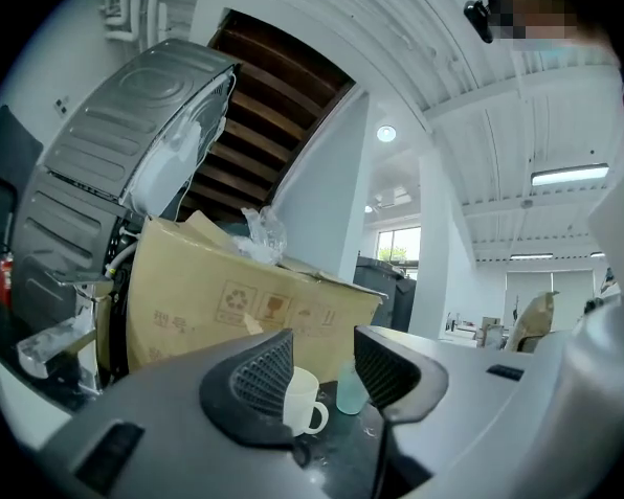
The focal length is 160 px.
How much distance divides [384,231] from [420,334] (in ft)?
10.09

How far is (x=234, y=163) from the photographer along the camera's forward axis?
1.44 m

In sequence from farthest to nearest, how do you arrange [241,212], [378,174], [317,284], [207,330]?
1. [378,174]
2. [241,212]
3. [317,284]
4. [207,330]

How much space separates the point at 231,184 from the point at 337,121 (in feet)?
4.19

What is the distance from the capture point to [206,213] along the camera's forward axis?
1.75 m

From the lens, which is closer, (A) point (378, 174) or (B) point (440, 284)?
(B) point (440, 284)

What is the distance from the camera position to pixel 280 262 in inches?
16.10

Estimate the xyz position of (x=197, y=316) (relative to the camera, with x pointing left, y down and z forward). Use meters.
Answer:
(0.172, 0.098, 0.199)

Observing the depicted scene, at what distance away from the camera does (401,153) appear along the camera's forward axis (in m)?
2.34

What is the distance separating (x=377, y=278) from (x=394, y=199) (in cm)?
286.3

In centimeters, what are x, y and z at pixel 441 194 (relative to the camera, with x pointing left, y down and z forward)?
(-113.1, -50.2, 110.8)

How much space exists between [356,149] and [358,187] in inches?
12.56

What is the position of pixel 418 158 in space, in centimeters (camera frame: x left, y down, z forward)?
(-116.2, -102.7, 140.6)

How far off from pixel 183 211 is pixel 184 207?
8.4cm

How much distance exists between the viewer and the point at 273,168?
1.65 m

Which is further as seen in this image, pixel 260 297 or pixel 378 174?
pixel 378 174

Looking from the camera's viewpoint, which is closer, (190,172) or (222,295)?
(222,295)

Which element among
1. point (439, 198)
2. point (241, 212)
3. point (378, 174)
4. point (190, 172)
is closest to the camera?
point (190, 172)

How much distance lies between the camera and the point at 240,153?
4.733ft

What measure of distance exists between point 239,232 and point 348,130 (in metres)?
1.12

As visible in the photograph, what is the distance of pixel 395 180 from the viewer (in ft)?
9.27

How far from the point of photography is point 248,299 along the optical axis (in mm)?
232

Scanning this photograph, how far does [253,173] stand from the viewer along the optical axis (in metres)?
1.55
